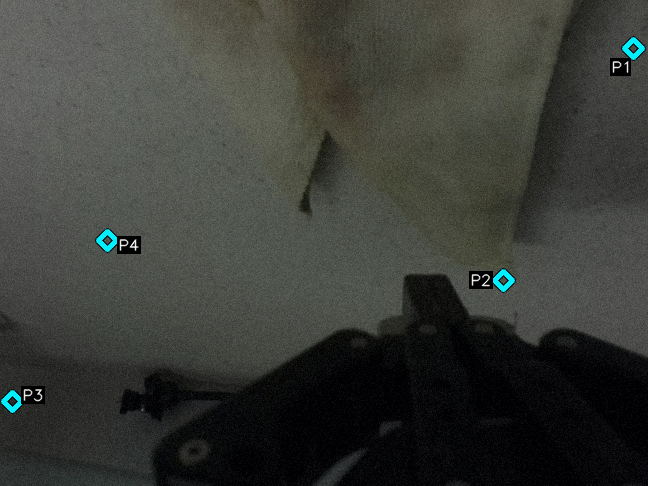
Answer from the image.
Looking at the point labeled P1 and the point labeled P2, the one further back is the point labeled P2.
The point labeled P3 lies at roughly 66.2 centimetres from the camera.
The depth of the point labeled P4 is 37.2 centimetres.
